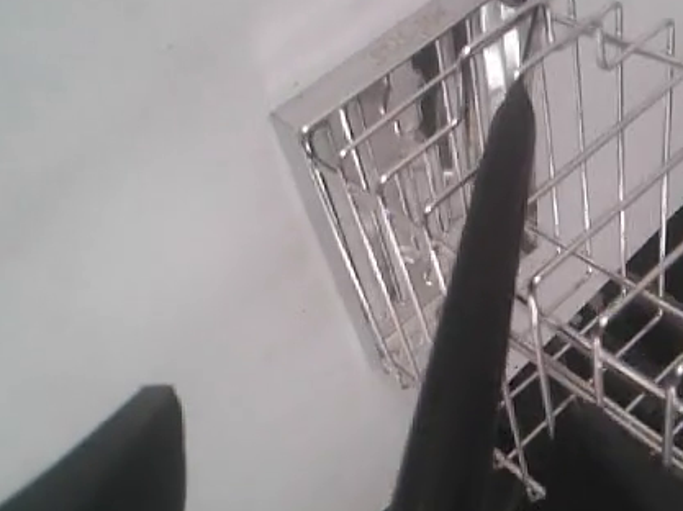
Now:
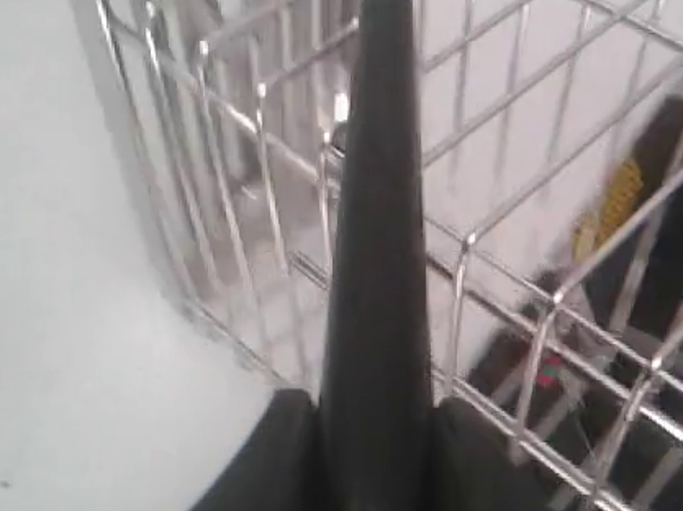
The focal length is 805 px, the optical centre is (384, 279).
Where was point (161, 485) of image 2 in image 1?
[225, 484]
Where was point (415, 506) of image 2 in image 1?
on the gripper
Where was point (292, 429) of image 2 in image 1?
on the gripper
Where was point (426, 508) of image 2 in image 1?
on the gripper
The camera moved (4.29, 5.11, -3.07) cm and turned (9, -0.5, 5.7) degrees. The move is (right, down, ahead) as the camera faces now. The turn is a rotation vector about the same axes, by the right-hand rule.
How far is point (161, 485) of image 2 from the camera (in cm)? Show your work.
In image 1: (225, 484)
Lens distortion: small
Without the rotation = (225, 484) rotated by (-9, 0.5, -5.7) degrees = (252, 640)
Shift in y = 640 - 485 = 155 px
Pixels from centre = 640 - 279 = 361 px
Depth = (focal length * move down - pixels from centre * move ahead) / shift = (805 * 5.11 - 361 * (-3.07)) / 155 = (4113.55 - (-1108.27)) / 155 = 5221.82 / 155 = 33.7 cm
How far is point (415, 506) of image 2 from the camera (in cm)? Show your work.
In image 1: it moves with the camera, so can't triangulate
Depth by eye: about 10.6 cm
